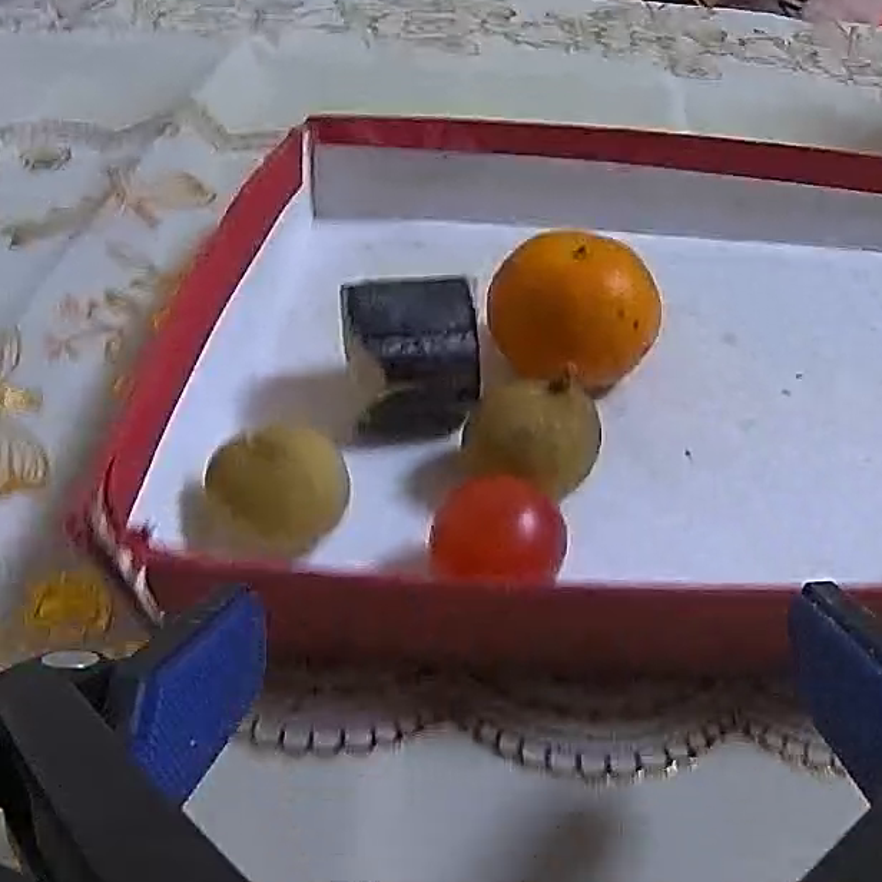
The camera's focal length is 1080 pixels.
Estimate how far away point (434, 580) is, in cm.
17.3
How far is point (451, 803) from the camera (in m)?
0.171
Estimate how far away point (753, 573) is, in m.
0.223
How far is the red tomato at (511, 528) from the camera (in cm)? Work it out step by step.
Actual span ≈ 2.6 cm
Opposite edges: (430, 528), (566, 528)
Span in pixels = 566 − 430 = 136 px
Depth = focal length × actual span / span in pixels = 1080 × 2.6 / 136 = 20.6 cm
